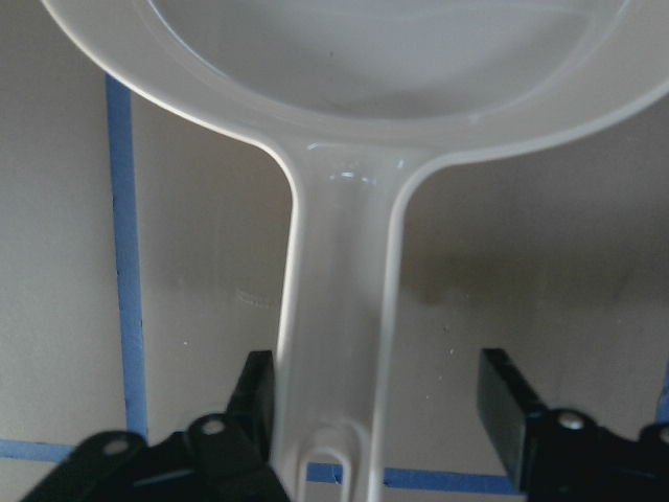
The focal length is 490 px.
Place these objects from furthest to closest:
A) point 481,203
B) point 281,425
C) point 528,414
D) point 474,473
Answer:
1. point 474,473
2. point 481,203
3. point 281,425
4. point 528,414

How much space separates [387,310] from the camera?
0.479 ft

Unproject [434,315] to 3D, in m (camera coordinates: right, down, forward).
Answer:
(0.039, 0.028, 0.207)

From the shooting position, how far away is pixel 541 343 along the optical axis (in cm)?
20.9

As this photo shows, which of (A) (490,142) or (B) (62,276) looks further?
(B) (62,276)

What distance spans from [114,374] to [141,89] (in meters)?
0.134

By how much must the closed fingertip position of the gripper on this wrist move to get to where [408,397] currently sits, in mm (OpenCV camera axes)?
(17, 27, 57)

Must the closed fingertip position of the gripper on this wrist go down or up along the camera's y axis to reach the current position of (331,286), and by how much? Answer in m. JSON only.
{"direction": "up", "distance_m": 0.028}

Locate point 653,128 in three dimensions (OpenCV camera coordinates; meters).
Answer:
(0.121, -0.047, 0.189)

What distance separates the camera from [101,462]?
9.2cm

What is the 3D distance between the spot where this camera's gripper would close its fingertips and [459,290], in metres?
0.063

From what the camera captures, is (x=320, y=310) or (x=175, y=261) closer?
(x=320, y=310)

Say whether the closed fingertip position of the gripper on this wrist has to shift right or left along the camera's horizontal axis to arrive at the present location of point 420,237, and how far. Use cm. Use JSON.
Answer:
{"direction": "right", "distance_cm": 2.0}

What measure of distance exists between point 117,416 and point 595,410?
0.214 metres

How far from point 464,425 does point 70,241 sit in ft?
0.618

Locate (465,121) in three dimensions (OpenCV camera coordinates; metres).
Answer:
(0.046, -0.048, 0.182)

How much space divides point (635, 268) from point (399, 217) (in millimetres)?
119

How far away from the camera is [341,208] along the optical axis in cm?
14.4

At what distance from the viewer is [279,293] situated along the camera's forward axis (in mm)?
207

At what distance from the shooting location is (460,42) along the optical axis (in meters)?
0.183

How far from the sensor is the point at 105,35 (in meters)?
0.152

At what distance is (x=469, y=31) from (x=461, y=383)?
0.143 metres

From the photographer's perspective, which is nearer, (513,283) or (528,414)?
(528,414)

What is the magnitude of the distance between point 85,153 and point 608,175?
0.689ft

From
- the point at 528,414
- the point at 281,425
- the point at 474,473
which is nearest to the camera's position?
the point at 528,414

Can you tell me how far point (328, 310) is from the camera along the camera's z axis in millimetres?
145

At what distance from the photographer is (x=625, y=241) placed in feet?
0.651
